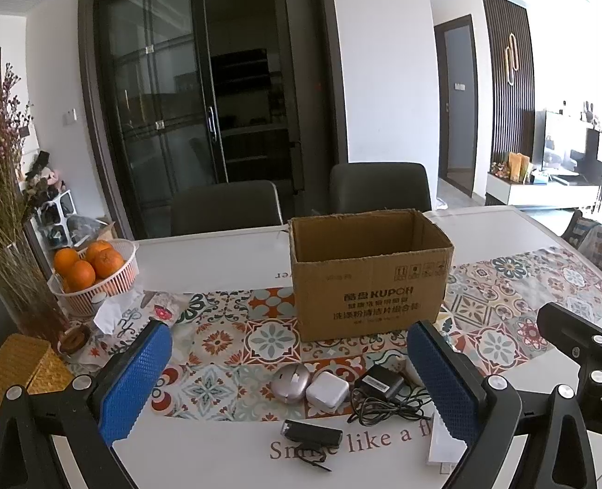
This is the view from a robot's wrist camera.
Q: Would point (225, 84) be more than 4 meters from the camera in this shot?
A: no
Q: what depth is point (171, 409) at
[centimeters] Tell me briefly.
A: The distance between the lens and point (171, 409) is 32.9 centimeters.
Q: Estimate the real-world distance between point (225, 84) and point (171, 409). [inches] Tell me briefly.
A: Straight-line distance, point (225, 84) to point (171, 409): 136.1 inches.
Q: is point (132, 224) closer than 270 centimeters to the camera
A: yes
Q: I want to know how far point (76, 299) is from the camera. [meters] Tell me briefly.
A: The camera sees point (76, 299) at a depth of 0.468 meters.
